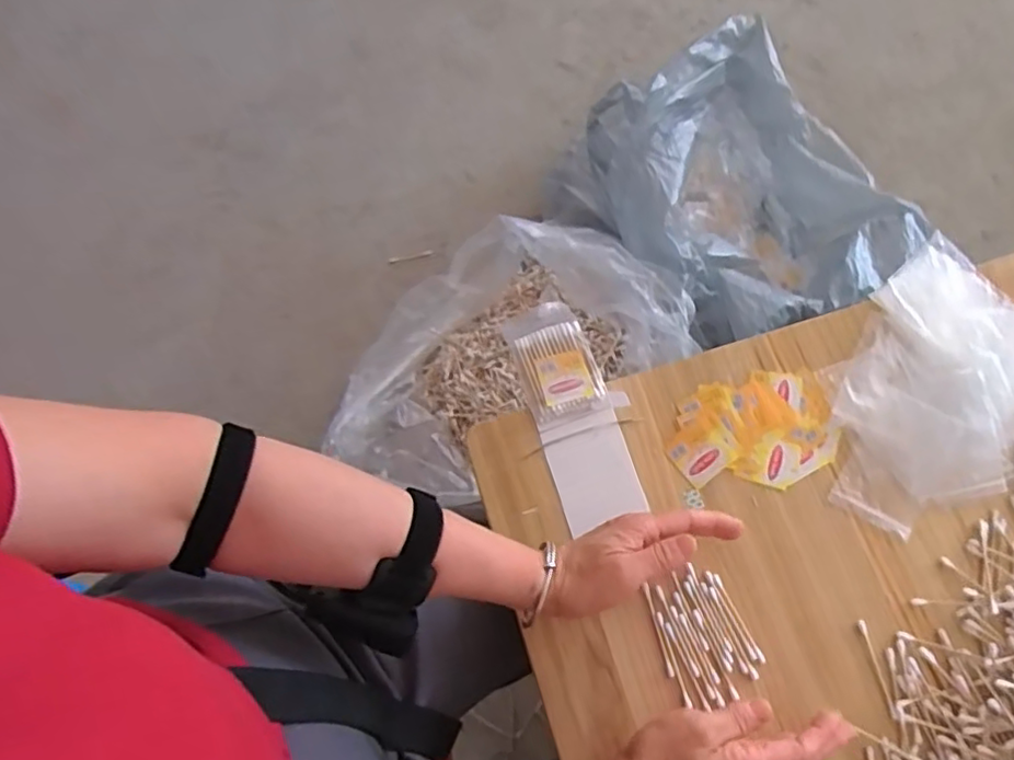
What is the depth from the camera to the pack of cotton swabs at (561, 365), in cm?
52.2
